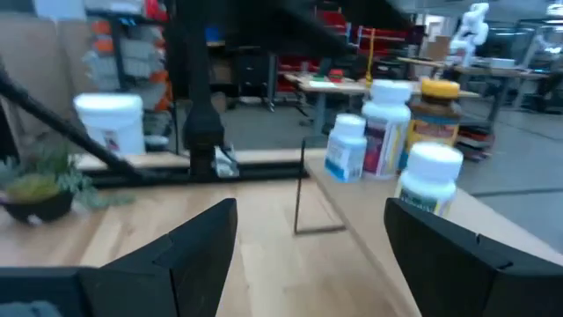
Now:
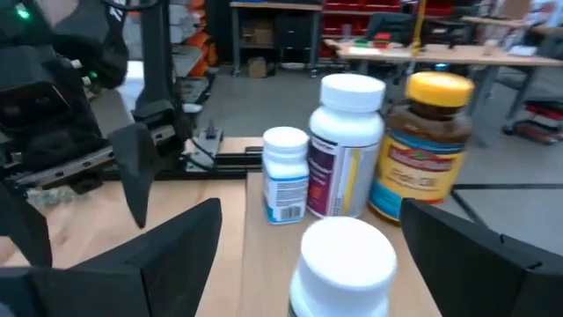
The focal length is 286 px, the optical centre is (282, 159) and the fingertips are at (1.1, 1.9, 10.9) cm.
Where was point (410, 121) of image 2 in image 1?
[426, 107]
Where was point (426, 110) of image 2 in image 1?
[435, 100]
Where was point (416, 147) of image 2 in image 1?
[432, 123]
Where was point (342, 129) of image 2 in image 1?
[389, 112]
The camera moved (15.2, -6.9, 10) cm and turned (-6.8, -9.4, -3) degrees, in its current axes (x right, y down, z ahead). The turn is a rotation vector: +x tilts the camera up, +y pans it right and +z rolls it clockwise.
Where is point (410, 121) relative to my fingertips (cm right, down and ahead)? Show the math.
Match in image 1: (426, 107)
Lens distortion: small
Corrected for the turn = (426, 107) rotated by (6.8, 9.4, 3) degrees = (500, 73)
Shift in x = 500 - 410 = 90 px
Pixels from centre = 500 - 282 = 218 px
Depth = (focal length * move right - pixels from centre * move ahead) / shift = (286 * 15.2 - 218 * 10) / 90 = (4347.2 - 2180) / 90 = 2167.2 / 90 = 24.1 cm
Right of the camera = (x - centre x) * depth / focal length = (410 - 282) * 24.1 / 286 = 10.8 cm
Down from the camera = (y - centre y) * depth / focal length = (121 - 159) * 24.1 / 286 = -3.2 cm
Offset = (right, down, depth) - fingertips = (10.8, -3.2, 24.1) - (1.1, 1.9, 10.9) = (9.7, -5.1, 13.2) cm
Between the fingers? no
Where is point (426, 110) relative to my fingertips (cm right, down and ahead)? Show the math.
Match in image 1: (435, 100)
Lens distortion: small
Corrected for the turn = (435, 100) rotated by (6.8, 9.4, 3) degrees = (513, 65)
Shift in x = 513 - 426 = 87 px
Pixels from centre = 513 - 282 = 231 px
Depth = (focal length * move right - pixels from centre * move ahead) / shift = (286 * 15.2 - 231 * 10) / 87 = (4347.2 - 2310) / 87 = 2037.2 / 87 = 23.4 cm
Right of the camera = (x - centre x) * depth / focal length = (426 - 282) * 23.4 / 286 = 11.8 cm
Down from the camera = (y - centre y) * depth / focal length = (110 - 159) * 23.4 / 286 = -4.0 cm
Offset = (right, down, depth) - fingertips = (11.8, -4.0, 23.4) - (1.1, 1.9, 10.9) = (10.7, -5.9, 12.5) cm
Between the fingers? no
